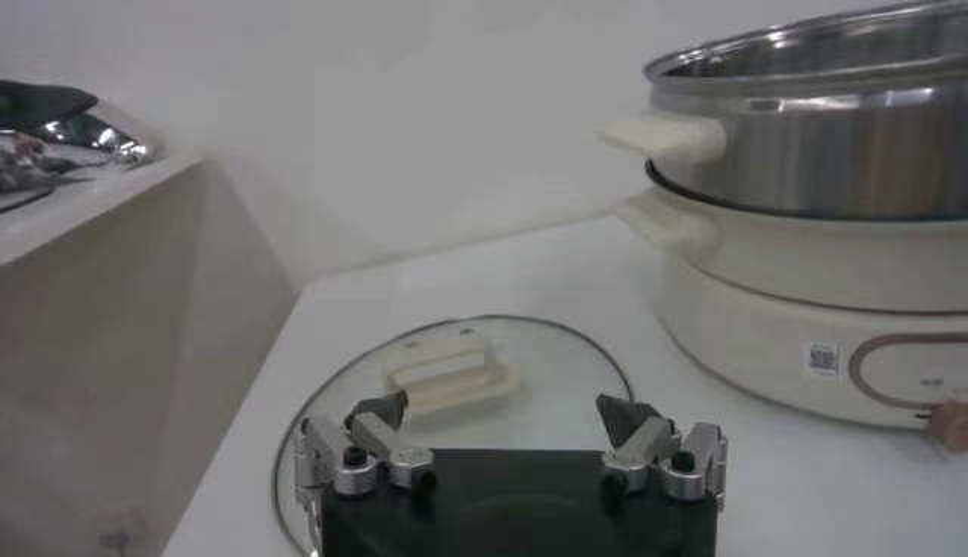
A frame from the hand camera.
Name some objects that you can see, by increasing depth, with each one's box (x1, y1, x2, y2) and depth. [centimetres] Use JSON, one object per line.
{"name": "stainless steel steamer pot", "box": [605, 2, 968, 221], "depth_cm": 23.1}
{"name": "white electric cooker", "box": [603, 0, 968, 451], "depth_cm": 26.3}
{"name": "glass pot lid", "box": [272, 316, 634, 555], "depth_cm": 37.9}

